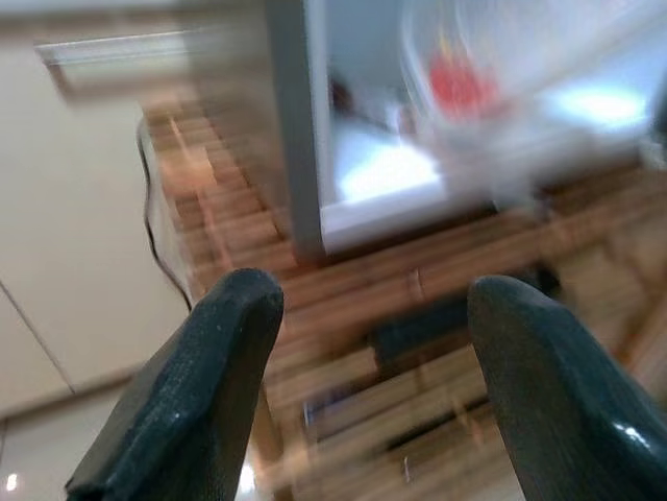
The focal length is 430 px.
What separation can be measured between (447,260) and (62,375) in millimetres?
836

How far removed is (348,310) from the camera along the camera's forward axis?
290mm

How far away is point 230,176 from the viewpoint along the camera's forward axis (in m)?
0.421

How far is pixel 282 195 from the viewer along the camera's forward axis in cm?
31.2

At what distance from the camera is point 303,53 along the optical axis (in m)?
0.243

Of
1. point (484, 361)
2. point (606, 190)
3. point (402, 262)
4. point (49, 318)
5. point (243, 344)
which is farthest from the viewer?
point (49, 318)

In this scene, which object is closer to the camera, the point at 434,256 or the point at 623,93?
the point at 434,256

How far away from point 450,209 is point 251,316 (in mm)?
316

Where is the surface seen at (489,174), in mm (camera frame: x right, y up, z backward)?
(131, 64, -364)

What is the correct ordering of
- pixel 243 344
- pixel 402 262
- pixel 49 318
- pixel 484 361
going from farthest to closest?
1. pixel 49 318
2. pixel 402 262
3. pixel 484 361
4. pixel 243 344

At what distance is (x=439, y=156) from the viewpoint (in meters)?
0.369

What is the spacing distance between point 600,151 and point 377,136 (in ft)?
0.741

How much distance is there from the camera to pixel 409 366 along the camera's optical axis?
46.9cm

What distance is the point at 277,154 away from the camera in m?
0.290

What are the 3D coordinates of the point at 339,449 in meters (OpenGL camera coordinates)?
(0.002, -0.194, -0.409)

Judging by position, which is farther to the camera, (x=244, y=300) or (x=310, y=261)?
(x=310, y=261)

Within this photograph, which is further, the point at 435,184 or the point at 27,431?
the point at 27,431

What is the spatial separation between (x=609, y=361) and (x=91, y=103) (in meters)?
0.688

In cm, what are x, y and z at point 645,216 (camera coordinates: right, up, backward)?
(28.1, 3.0, -38.3)

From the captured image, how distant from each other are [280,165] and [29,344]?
0.745m

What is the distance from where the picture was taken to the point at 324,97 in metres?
0.266

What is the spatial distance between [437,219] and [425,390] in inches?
7.74

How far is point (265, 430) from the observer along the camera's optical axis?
357 millimetres
